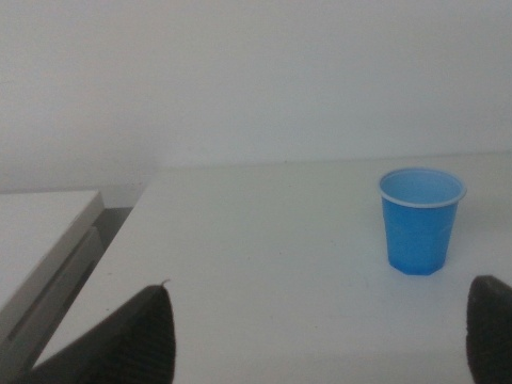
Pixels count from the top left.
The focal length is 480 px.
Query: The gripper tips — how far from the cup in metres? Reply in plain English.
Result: 0.32m from the fingertips.
